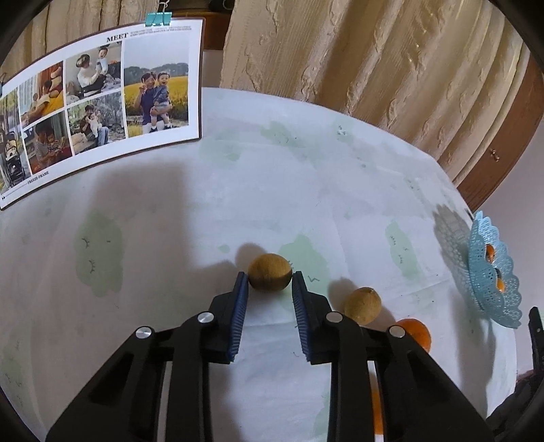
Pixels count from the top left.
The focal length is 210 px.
(1) If the brown round fruit at pixel 269,272 were moved to the other side of the orange at pixel 417,332, which way would it travel in the picture, right or left?
Solution: Right
(2) Would a person facing the camera see the orange at pixel 417,332 to the right of the brown round fruit at pixel 269,272?
Solution: No
